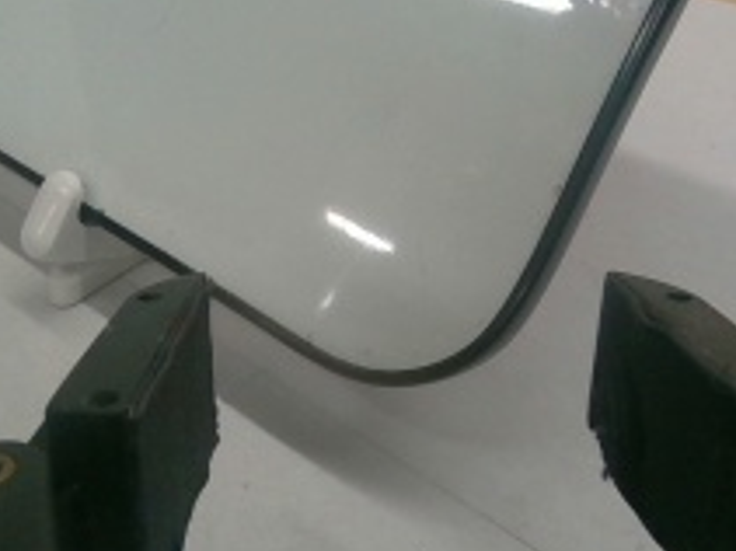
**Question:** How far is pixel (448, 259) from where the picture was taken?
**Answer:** about 0.147 meters

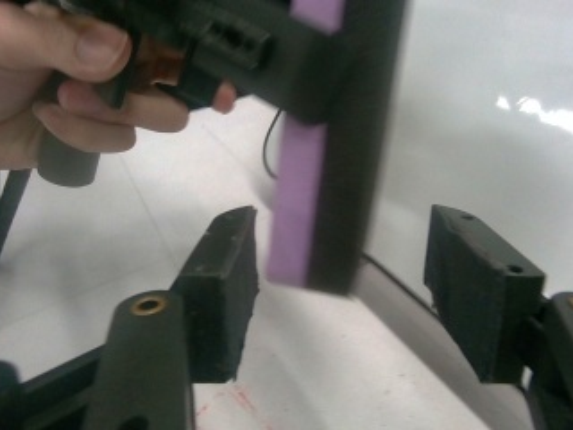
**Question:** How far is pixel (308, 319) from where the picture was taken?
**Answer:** about 0.214 meters

